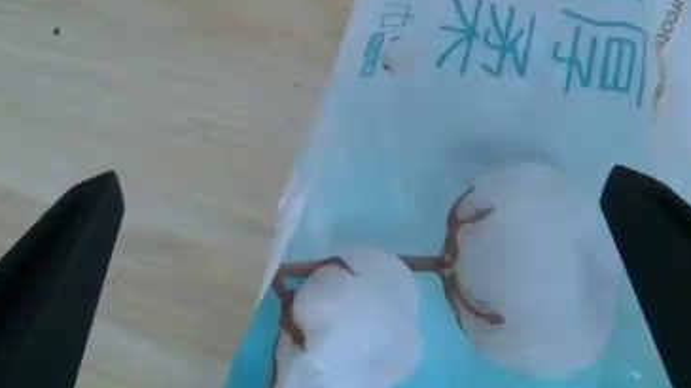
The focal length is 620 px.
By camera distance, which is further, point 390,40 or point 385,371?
point 390,40

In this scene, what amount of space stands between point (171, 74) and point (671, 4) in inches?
6.94

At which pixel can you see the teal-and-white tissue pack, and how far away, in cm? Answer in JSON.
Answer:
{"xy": [513, 159], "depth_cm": 15.3}

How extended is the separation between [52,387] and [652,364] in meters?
0.12

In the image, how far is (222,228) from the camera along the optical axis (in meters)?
0.23

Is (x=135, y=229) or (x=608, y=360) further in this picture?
(x=135, y=229)

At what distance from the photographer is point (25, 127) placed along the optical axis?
247 millimetres

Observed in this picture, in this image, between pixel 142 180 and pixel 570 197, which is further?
pixel 142 180

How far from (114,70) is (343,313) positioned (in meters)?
0.16

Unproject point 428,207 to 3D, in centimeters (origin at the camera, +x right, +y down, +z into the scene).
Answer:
(2.0, 0.3, 15.1)

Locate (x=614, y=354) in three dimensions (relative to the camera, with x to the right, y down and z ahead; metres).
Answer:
(0.059, 0.036, 0.138)

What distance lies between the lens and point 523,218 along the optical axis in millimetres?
148

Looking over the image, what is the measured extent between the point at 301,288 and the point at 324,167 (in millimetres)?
32

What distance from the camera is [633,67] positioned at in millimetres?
161

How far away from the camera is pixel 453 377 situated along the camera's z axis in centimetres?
13.8

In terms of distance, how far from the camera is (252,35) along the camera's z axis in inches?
9.97

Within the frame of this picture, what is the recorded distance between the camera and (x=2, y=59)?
0.26 m

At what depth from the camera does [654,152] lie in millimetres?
155
